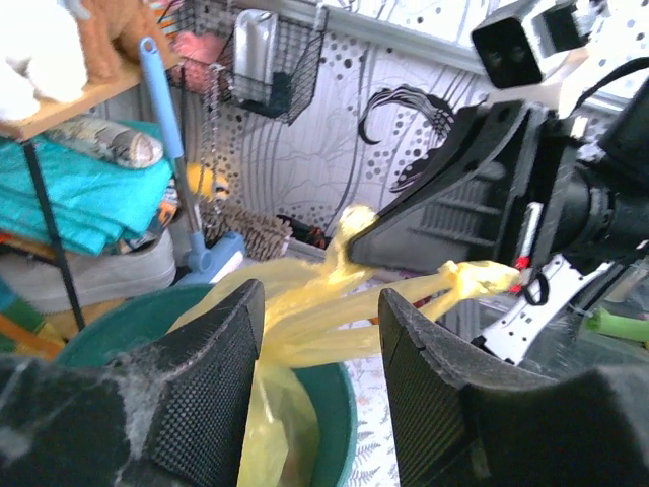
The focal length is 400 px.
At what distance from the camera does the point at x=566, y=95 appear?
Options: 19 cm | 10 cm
19 cm
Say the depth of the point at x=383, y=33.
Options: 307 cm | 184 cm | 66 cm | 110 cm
66 cm
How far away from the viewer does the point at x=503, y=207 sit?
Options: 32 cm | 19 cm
19 cm
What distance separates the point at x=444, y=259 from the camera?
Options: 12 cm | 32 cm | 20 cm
20 cm
